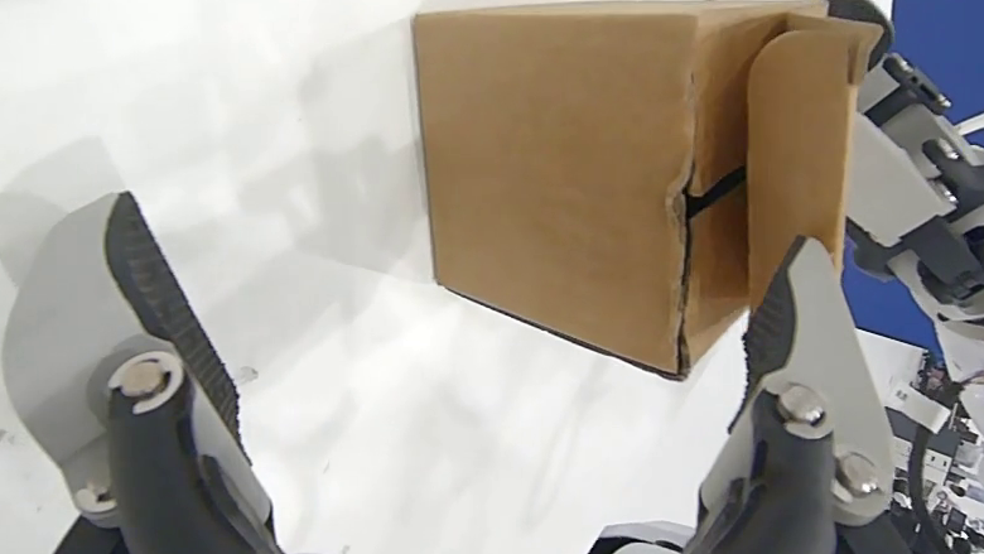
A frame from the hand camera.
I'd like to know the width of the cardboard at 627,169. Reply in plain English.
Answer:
The width of the cardboard at 627,169 is 10.4 centimeters.
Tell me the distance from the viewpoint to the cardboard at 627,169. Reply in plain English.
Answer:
The cardboard at 627,169 appears at a camera distance of 13.1 centimeters.
